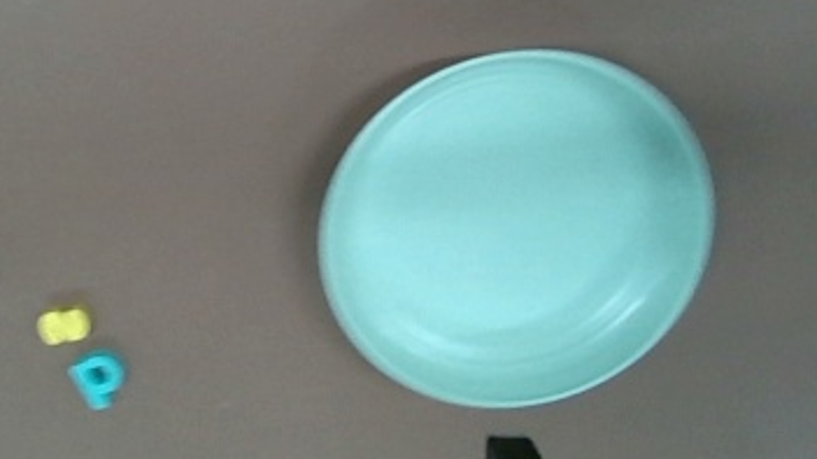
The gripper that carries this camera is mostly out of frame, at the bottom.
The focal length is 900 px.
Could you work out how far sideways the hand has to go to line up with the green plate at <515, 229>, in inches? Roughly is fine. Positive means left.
-5
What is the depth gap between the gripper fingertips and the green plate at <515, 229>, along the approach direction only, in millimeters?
313
